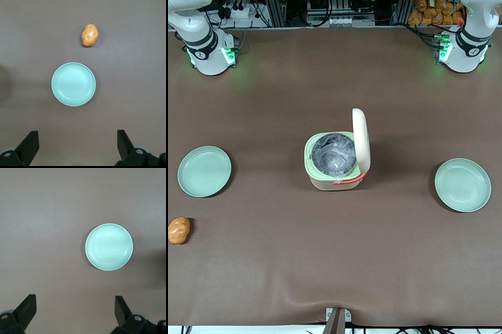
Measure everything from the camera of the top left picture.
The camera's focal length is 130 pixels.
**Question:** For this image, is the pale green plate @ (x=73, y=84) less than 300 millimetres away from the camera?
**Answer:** No.

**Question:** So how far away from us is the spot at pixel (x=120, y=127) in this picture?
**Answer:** 632 millimetres.

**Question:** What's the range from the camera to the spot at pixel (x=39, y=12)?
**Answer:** 584 millimetres.

